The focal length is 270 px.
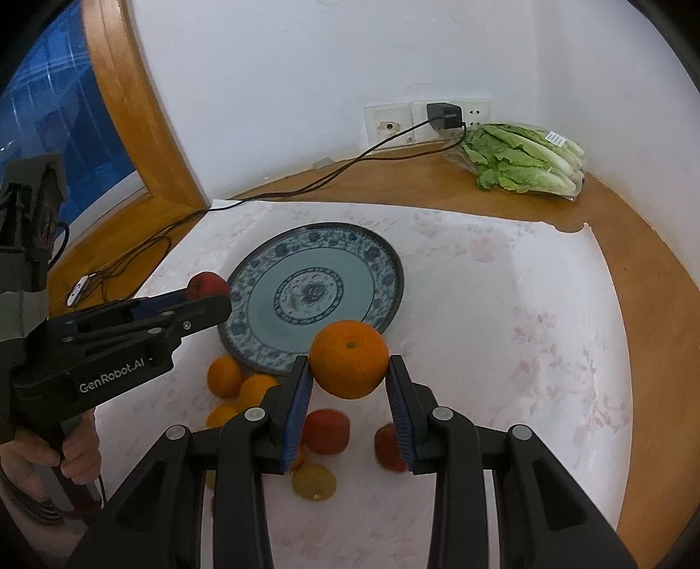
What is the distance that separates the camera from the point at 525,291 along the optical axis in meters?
0.205

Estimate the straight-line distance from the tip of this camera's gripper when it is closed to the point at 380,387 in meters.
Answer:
0.066

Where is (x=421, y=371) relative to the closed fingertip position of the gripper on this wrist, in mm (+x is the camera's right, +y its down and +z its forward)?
(51, 19, 56)

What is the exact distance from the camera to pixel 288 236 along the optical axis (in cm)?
29.1

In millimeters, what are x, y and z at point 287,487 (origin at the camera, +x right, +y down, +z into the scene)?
(-42, 130, 146)

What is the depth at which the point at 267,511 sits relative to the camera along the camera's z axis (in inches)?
5.33

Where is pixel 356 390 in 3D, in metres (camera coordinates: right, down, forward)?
(0.003, 0.038, 0.103)

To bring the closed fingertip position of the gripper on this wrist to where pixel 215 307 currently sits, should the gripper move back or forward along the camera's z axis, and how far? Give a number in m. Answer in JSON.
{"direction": "forward", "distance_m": 0.022}

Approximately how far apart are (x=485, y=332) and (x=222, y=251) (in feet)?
1.058

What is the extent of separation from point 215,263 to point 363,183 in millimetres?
243

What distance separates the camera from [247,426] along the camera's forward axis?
0.217 feet

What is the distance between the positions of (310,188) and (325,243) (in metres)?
0.172

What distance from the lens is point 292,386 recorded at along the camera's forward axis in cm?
8.7

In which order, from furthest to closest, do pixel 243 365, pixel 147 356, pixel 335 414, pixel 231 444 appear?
pixel 243 365, pixel 335 414, pixel 147 356, pixel 231 444

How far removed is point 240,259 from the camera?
1.021 feet

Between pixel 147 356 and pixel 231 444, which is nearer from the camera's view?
pixel 231 444

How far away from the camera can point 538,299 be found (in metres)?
0.196

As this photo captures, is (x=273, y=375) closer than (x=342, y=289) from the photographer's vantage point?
Yes

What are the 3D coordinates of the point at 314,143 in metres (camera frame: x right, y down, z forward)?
(-0.061, -0.269, 0.426)

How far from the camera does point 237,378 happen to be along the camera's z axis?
0.186 meters

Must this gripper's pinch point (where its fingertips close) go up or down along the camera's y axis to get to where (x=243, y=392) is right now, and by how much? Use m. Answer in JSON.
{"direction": "down", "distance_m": 0.031}

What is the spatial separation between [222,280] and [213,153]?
0.363 m

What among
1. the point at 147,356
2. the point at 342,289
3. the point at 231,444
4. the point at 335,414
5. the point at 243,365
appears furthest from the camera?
the point at 342,289

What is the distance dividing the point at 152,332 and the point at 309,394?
7.4 centimetres

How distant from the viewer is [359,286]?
0.241m

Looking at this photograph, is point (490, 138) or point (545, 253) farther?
point (490, 138)

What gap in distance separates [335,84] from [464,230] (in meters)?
0.327
